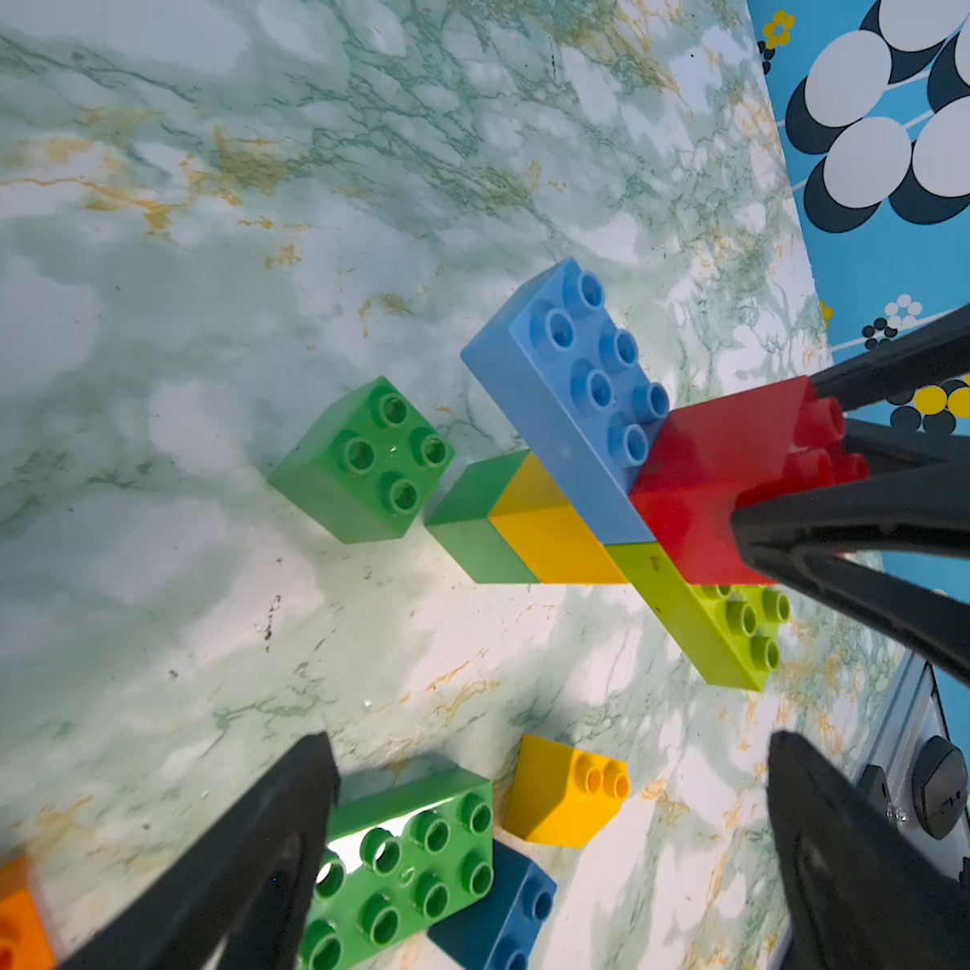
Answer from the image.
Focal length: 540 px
<question>If the lime brick at (722, 622) were nudged slightly to the left from the camera's view, would the lime brick at (722, 622) and the dark-green brick at (469, 520) end up closer together or further apart?</question>
<answer>closer together</answer>
<question>After mirroring the image top-to-bottom, on which side of the gripper, right or left, would the lime brick at (722, 622) sit?</question>
<answer>right</answer>
<question>Which direction, right or left in the image, do you nudge the loose green square brick at (364, 461) to move it farther from the yellow brick at (546, 528)?</question>
<answer>left</answer>
<question>In the image, which direction should the yellow brick at (546, 528) be nudged to increase its distance from the loose green square brick at (364, 461), right or left?</question>
<answer>right</answer>
